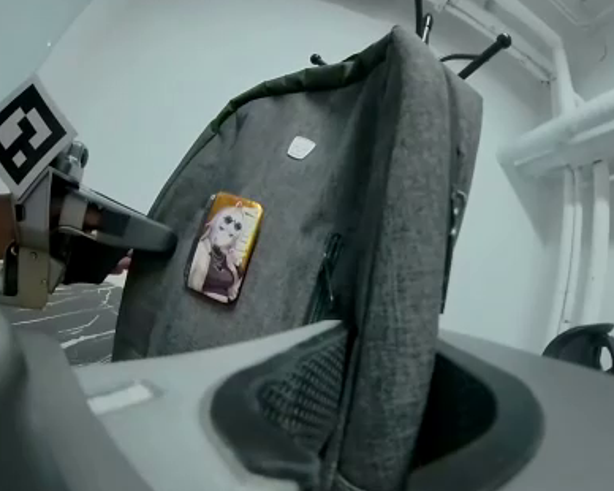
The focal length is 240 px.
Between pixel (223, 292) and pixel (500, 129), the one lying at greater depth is pixel (500, 129).
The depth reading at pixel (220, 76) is 104.1 centimeters.
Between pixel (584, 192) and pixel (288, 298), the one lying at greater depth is pixel (584, 192).
